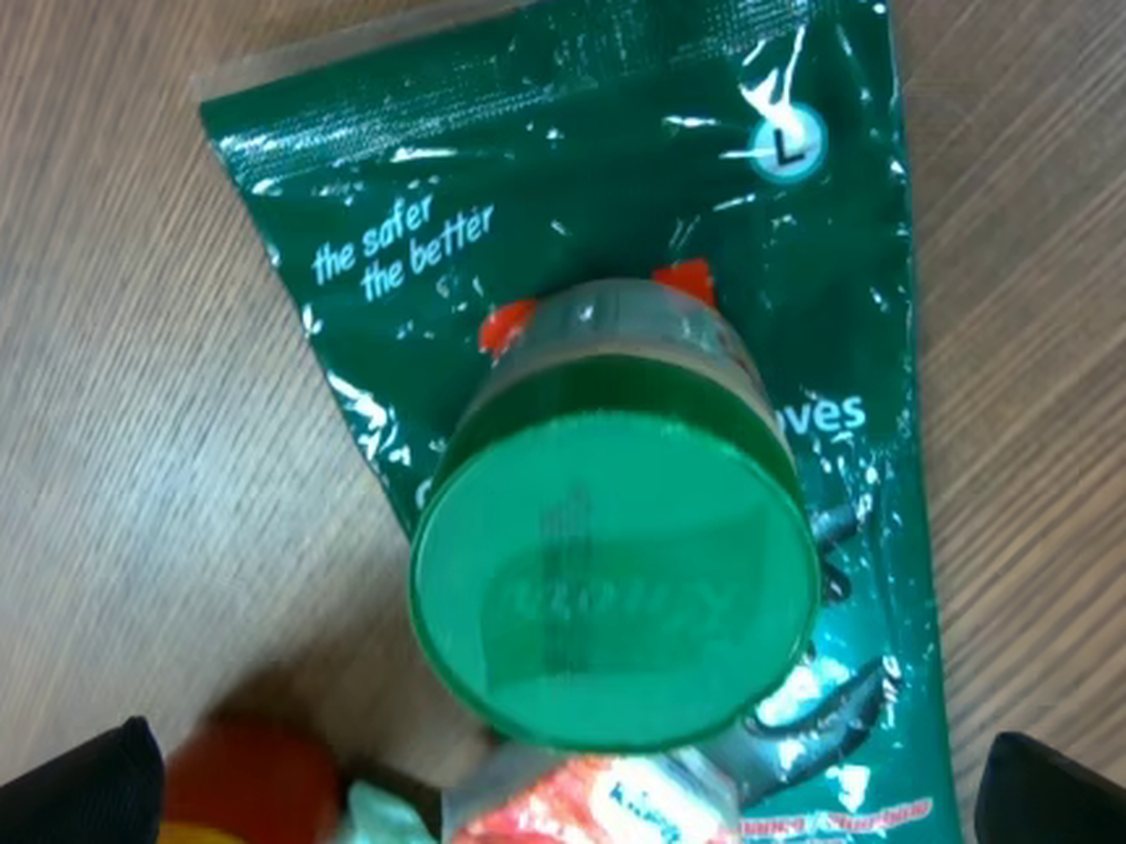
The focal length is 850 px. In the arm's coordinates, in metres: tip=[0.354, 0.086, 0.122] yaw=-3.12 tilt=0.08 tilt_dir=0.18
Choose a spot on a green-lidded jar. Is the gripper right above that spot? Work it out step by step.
Green-lidded jar: pixel (612, 568)
Going straight down, the gripper lands at: (591, 573)
Offset right in the picture ≈ 0.003 m
Offset up in the picture ≈ 0.001 m
Picture right, in the arm's axes = (cos(yaw), sin(yaw)) = (cos(-3.12), sin(-3.12)) = (-1.000, -0.022)
Picture up, in the arm's axes = (-sin(yaw), cos(yaw)) = (0.022, -1.000)
Move = offset right × picture right + offset up × picture up = 0.003 × (-1.000, -0.022) + 0.001 × (0.022, -1.000) = (-0.003, -0.001) m
New position = tip + move = (0.354, 0.086) + (-0.003, -0.001) = (0.351, 0.085) m
Length of the move = √((-0.003)² + (-0.001)²) = 0.003 m
Lined up (within 0.02 m)? 0.003 < 0.02, so yes
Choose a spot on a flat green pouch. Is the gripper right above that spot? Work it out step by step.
Flat green pouch: pixel (839, 280)
Going straight down, the gripper lands at: (591, 573)
Offset right in the picture ≈ 0.050 m
Offset up in the picture ≈ 0.028 m
Picture right, in the arm's axes = (cos(yaw), sin(yaw)) = (cos(-3.12), sin(-3.12)) = (-1.000, -0.022)
Picture up, in the arm's axes = (-sin(yaw), cos(yaw)) = (0.022, -1.000)
Move = offset right × picture right + offset up × picture up = 0.050 × (-1.000, -0.022) + 0.028 × (0.022, -1.000) = (-0.049, -0.029) m
New position = tip + move = (0.354, 0.086) + (-0.049, -0.029) = (0.305, 0.057) m
Length of the move = √((-0.049)² + (-0.029)²) = 0.057 m
Lined up (within 0.02 m)? 0.057 ≥ 0.02, so no
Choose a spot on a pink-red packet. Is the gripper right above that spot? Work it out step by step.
Pink-red packet: pixel (630, 834)
Going straight down, the gripper lands at: (591, 573)
Offset right in the picture ≈ 0.008 m
Offset up in the picture ≈ -0.120 m
Picture right, in the arm's axes = (cos(yaw), sin(yaw)) = (cos(-3.12), sin(-3.12)) = (-1.000, -0.022)
Picture up, in the arm's axes = (-sin(yaw), cos(yaw)) = (0.022, -1.000)
Move = offset right × picture right + offset up × picture up = 0.008 × (-1.000, -0.022) + (-0.120) × (0.022, -1.000) = (-0.011, 0.120) m
New position = tip + move = (0.354, 0.086) + (-0.011, 0.120) = (0.343, 0.206) m
Length of the move = √((-0.011)² + 0.120²) = 0.121 m
Lined up (within 0.02 m)? 0.121 ≥ 0.02, so no
